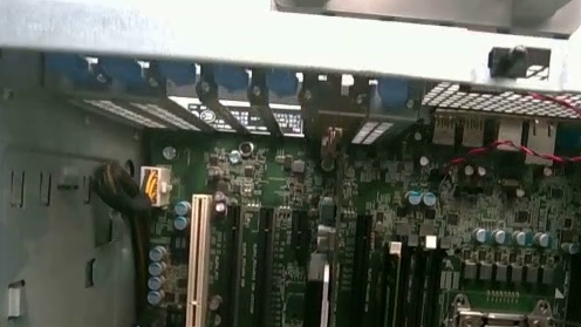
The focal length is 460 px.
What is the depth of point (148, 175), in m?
0.267
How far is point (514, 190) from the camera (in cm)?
29.8
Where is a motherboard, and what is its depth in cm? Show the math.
Location: (405, 258)
Edges: (149, 271), (568, 271)
Size in the image = 568 − 149 = 419 px
True size ≈ 27.1 cm
Depth = focal length × true size ÷ size in the image = 460 × 27.1 ÷ 419 = 29.8 cm
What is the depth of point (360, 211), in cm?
29.7
